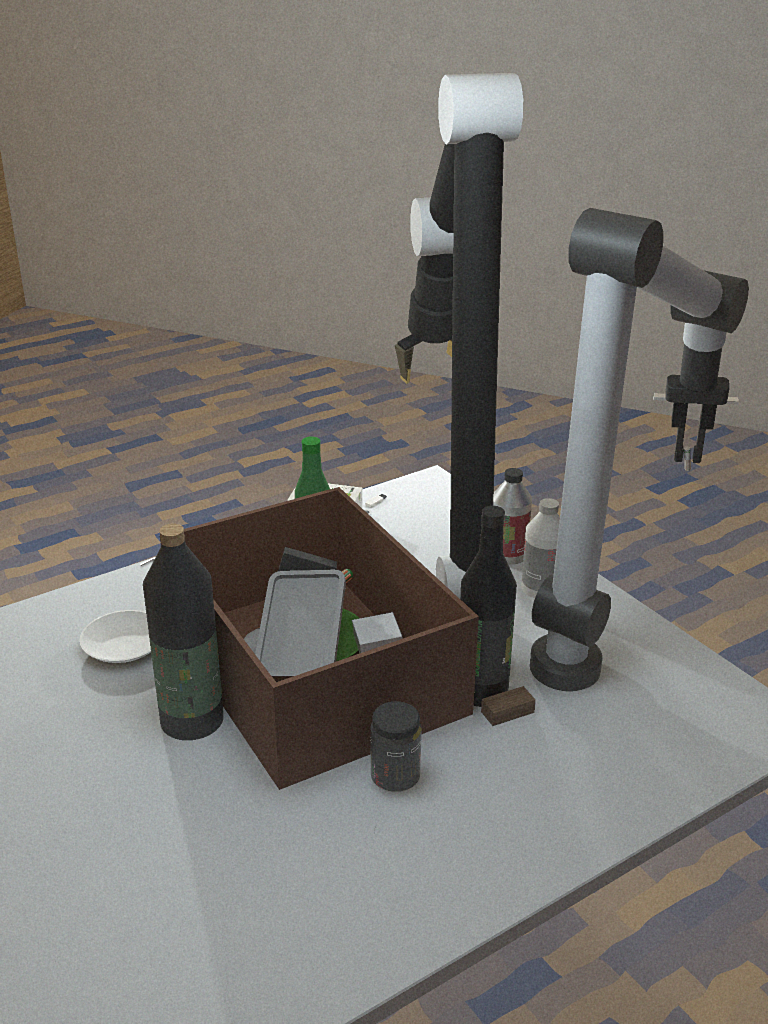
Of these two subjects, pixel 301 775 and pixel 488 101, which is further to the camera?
pixel 301 775

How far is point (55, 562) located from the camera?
3.46 metres

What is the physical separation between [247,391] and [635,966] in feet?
9.44

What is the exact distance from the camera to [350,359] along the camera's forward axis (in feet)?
15.73

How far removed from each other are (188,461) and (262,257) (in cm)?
114.4

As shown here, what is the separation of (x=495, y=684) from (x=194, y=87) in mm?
3584

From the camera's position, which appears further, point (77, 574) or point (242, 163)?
point (242, 163)

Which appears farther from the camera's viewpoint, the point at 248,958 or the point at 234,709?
the point at 234,709

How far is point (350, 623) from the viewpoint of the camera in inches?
68.43

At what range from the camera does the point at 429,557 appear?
1936mm

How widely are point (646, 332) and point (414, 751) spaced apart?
311.9 cm

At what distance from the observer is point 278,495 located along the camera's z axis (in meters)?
3.81

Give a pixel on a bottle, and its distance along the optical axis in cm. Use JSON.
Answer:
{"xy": [514, 514], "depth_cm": 186.7}

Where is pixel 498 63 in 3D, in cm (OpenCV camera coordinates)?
(40.3, -157.9, 397.7)

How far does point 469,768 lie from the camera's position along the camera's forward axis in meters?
1.50

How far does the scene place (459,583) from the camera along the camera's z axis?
1.66 metres

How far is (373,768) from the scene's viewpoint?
1.46m

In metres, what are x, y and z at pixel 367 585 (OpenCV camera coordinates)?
(-0.026, 0.116, 1.781)
